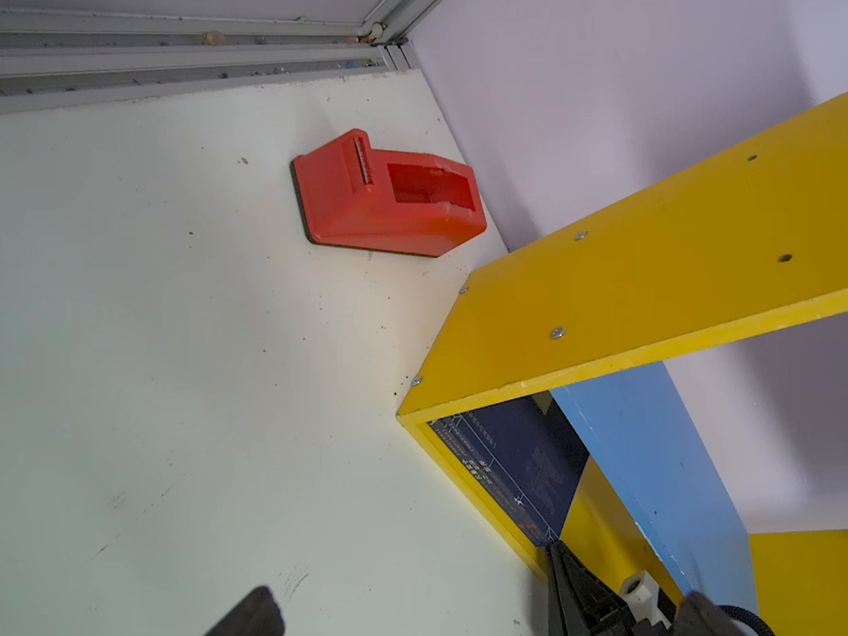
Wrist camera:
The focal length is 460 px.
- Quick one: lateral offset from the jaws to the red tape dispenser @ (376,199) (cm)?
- Left: 7.0 cm.
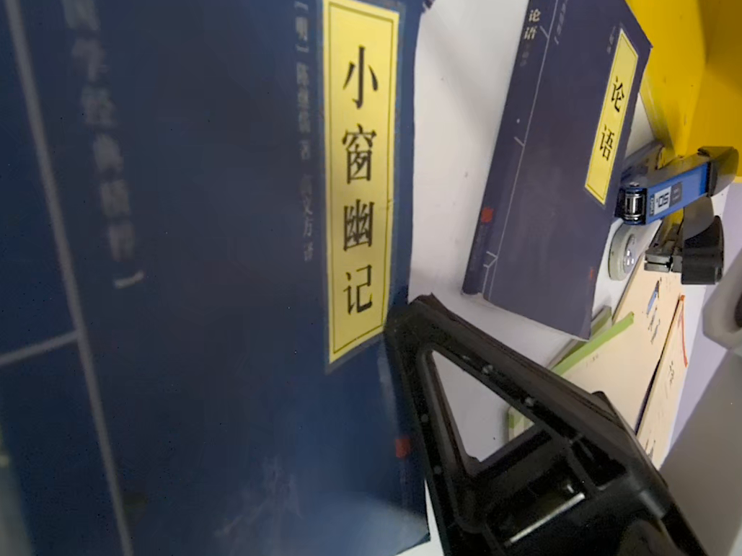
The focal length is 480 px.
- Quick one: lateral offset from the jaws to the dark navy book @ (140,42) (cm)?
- Left: 4.2 cm.
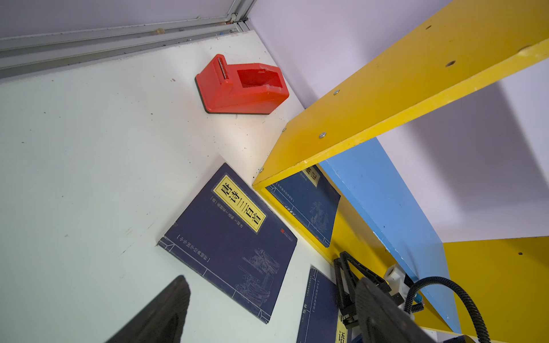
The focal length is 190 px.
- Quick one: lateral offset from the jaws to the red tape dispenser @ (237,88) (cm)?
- Left: 5.4 cm.
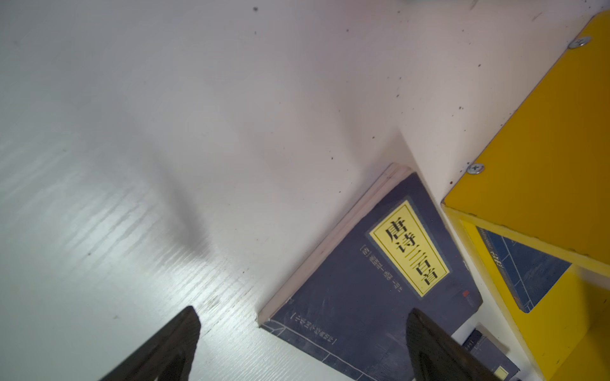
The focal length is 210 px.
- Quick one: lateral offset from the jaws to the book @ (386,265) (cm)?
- Right: 6.2 cm.
